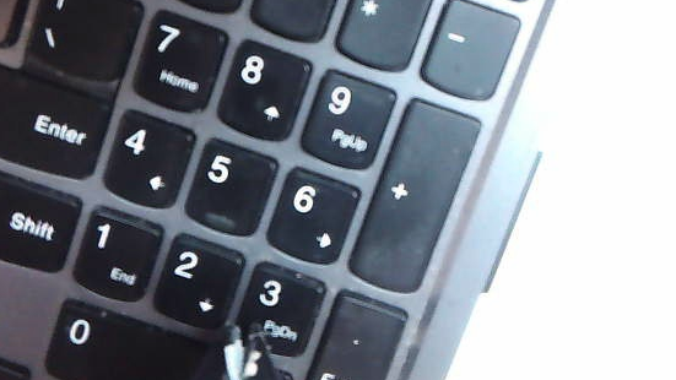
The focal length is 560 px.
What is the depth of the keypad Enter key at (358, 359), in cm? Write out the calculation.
True size ≈ 1.3 cm
Edge pixels: (321, 346), (388, 371)
Size in the image = √((388 - 321)² + (371 - 346)²) = 72 px
Distance from the camera = focal length × true size / size in the image = 560 × 1.3 / 72 = 10.1 cm
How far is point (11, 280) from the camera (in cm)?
10.4
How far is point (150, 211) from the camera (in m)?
0.10
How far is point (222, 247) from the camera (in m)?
0.10
